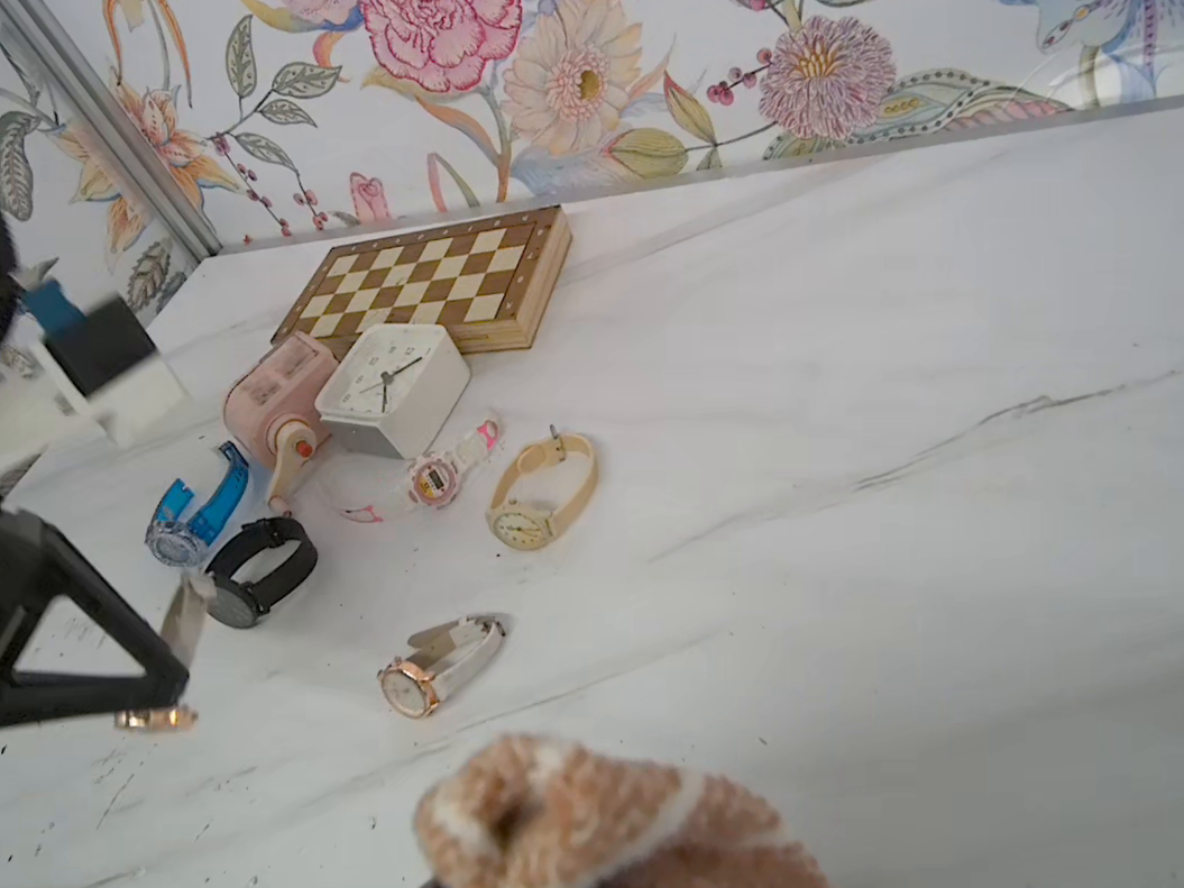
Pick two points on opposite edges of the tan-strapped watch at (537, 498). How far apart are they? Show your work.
Physical span ≈ 7.9 cm
Edges: (505, 542), (584, 437)
Span in pixels = √((584 - 505)² + (542 - 437)²) = 131 px
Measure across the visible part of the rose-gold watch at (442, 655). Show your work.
Physical span ≈ 6.4 cm
Edges: (389, 702), (487, 616)
Span in pixels = √((487 - 389)² + (702 - 616)²) = 130 px
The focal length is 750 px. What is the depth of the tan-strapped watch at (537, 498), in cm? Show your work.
Distance = focal length × physical span / span in pixels = 750 × 7.9 / 131 = 45.2 cm
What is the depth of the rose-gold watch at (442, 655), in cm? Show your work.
Distance = focal length × physical span / span in pixels = 750 × 6.4 / 130 = 36.9 cm
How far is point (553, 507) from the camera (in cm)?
43.3
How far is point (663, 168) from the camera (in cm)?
64.4
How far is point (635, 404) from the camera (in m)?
0.457
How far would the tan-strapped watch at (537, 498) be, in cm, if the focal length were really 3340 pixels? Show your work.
Distance = focal length × physical span / span in pixels = 3340 × 7.9 / 131 = 201.4 cm
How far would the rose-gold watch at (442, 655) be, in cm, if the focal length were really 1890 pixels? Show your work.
Distance = focal length × physical span / span in pixels = 1890 × 6.4 / 130 = 93.0 cm
